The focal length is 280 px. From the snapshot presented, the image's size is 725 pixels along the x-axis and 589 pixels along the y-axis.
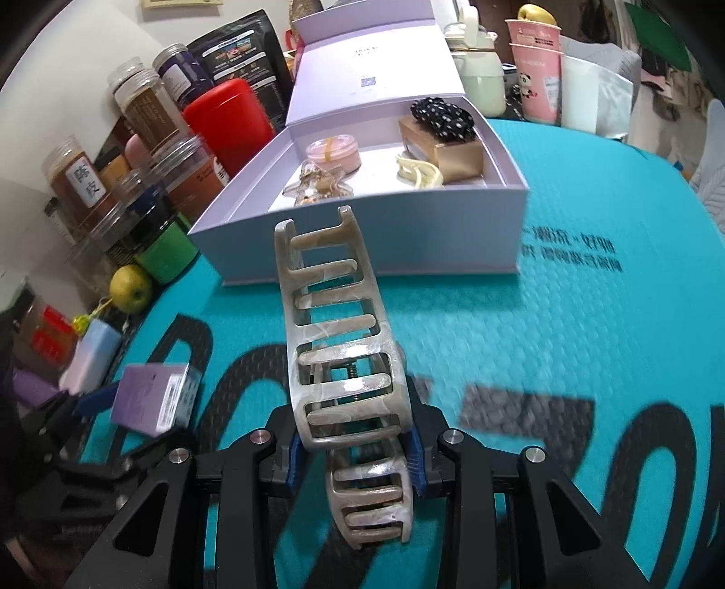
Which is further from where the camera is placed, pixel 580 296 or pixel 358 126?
pixel 358 126

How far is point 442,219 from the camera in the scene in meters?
0.133

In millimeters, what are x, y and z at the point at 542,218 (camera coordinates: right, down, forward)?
(139, -68, 167)

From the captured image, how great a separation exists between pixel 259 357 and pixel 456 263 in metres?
0.131

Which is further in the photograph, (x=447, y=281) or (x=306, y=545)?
(x=447, y=281)

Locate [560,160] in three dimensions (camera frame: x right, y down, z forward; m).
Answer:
(0.214, -0.156, 0.203)

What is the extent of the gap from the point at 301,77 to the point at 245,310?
0.350 m

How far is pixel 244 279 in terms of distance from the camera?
0.205 meters

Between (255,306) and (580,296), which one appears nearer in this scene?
(580,296)

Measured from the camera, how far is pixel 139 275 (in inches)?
9.14

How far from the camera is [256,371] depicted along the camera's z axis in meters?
0.158

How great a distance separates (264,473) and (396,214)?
127 mm

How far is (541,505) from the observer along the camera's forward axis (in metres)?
0.044

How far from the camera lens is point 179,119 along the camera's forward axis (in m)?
0.212

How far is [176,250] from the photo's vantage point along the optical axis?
236 mm

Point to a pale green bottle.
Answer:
(482, 81)

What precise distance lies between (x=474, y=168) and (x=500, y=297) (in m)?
0.128

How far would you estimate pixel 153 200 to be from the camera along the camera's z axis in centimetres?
25.7
